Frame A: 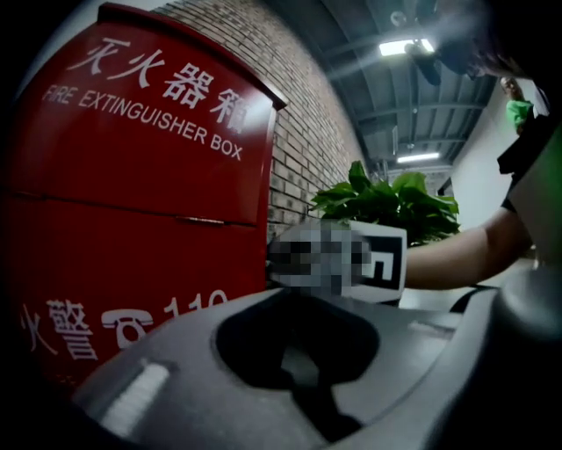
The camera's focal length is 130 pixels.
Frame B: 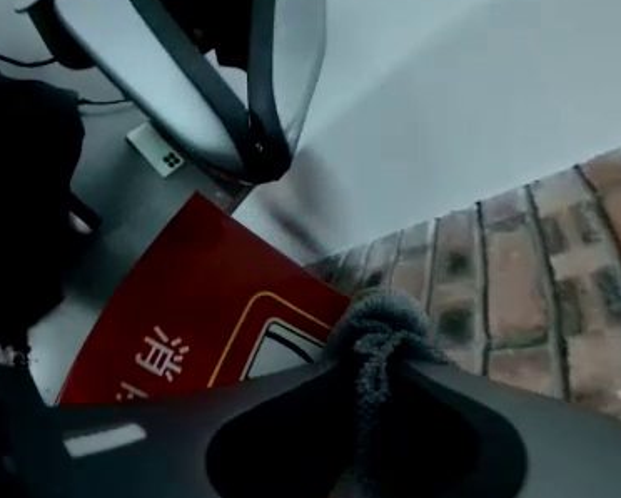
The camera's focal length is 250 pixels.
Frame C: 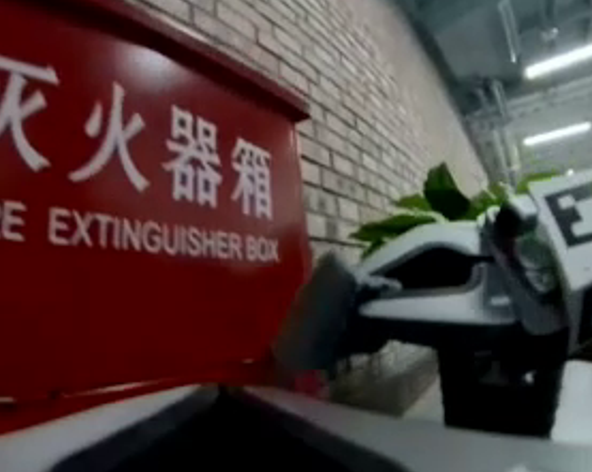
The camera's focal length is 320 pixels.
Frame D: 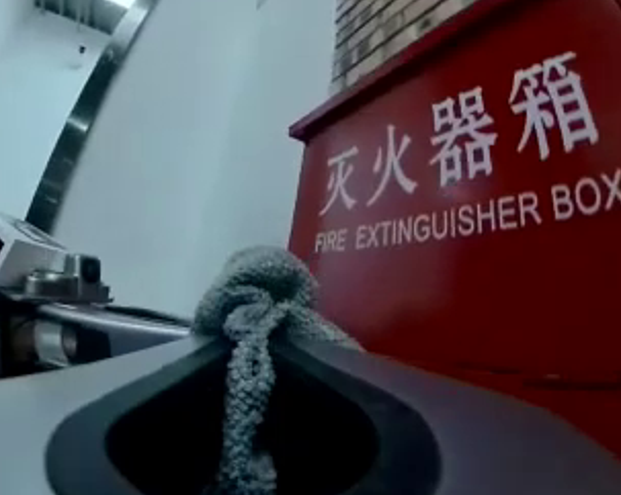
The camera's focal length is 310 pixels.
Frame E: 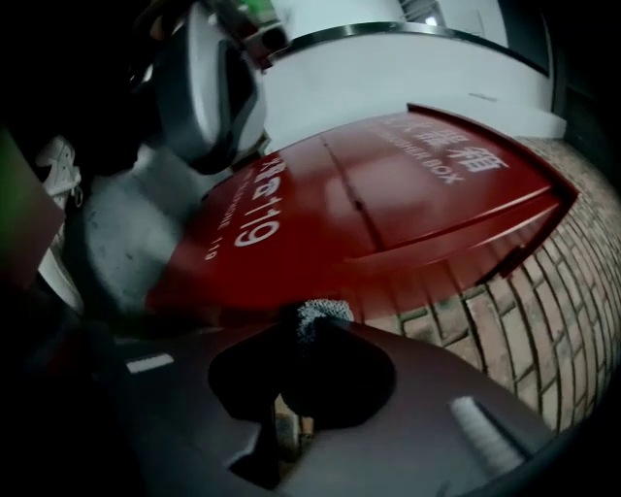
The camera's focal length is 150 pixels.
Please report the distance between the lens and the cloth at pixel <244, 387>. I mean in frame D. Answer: 99mm.
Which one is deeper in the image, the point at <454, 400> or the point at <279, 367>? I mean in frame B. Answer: The point at <279, 367>.
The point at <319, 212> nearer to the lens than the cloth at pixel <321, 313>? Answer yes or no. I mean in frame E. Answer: No.
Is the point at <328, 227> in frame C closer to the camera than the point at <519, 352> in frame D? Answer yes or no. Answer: No.
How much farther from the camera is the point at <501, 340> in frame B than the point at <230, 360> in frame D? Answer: 52mm.
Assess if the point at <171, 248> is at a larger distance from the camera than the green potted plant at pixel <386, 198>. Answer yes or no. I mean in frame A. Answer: No.
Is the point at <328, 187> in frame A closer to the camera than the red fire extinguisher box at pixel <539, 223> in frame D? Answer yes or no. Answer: No.
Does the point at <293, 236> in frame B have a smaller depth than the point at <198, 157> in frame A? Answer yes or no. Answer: No.
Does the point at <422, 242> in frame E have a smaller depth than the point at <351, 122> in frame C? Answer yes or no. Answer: Yes.
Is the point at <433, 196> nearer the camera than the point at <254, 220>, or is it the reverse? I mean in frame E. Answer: The point at <433, 196>.
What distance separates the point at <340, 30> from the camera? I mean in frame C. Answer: 1084mm.
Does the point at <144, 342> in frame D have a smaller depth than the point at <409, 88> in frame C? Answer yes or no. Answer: Yes.
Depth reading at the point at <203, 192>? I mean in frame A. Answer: 118mm.
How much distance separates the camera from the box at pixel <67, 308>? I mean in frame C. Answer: 132mm.
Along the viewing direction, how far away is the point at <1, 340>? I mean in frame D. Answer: 126mm.
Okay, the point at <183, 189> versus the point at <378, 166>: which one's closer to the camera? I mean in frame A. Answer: The point at <183, 189>.
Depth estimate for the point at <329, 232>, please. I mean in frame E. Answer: 102mm.
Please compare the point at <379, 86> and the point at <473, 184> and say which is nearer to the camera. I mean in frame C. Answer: The point at <379, 86>.
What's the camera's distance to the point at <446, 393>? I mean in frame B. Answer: 66mm.
